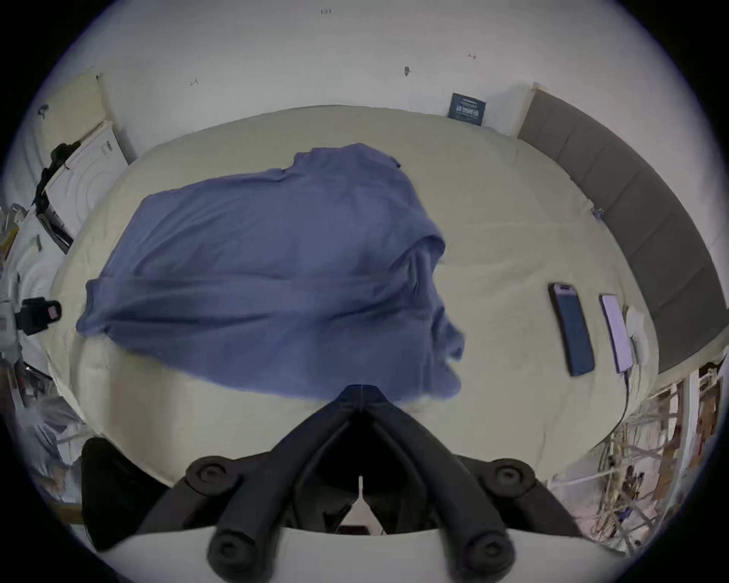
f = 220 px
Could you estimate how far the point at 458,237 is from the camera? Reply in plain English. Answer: The point at 458,237 is at a depth of 290 mm.
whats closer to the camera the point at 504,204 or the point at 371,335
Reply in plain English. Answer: Of the two, the point at 504,204 and the point at 371,335, the one nearest the camera is the point at 371,335.
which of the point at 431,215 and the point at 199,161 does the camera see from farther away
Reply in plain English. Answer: Depth comparison of the point at 431,215 and the point at 199,161: the farther is the point at 199,161.
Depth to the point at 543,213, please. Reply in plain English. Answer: Seen from the camera, the point at 543,213 lies at a depth of 342 mm.
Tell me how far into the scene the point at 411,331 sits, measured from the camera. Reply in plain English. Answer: The z-distance from the camera to the point at 411,331 is 206 mm.
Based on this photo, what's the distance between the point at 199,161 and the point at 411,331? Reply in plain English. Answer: As the crow flies, the point at 199,161 to the point at 411,331 is 678 mm.
